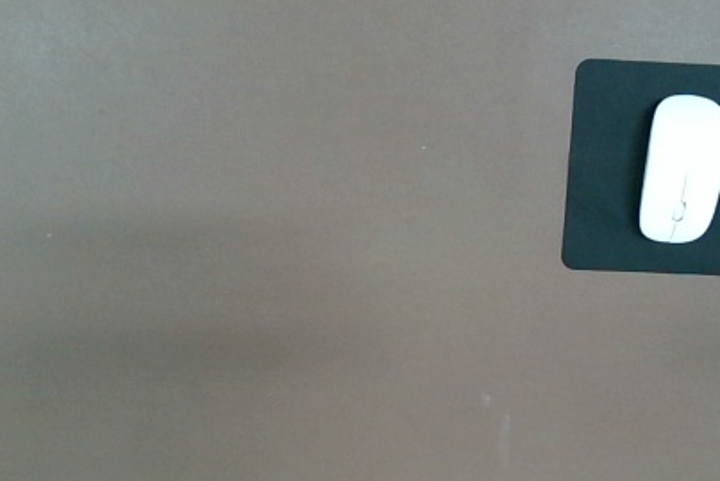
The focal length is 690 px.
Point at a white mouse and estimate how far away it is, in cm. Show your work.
Location: (681, 167)
Edge pixels: (674, 242), (695, 95)
Span in pixels = √((695 - 674)² + (242 - 95)²) = 148 px
Actual span ≈ 11.1 cm
Distance from the camera = focal length · actual span / span in pixels = 690 · 11.1 / 148 = 51.8 cm
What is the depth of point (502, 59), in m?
0.52
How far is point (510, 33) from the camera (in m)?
0.52
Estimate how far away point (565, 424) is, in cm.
58.0
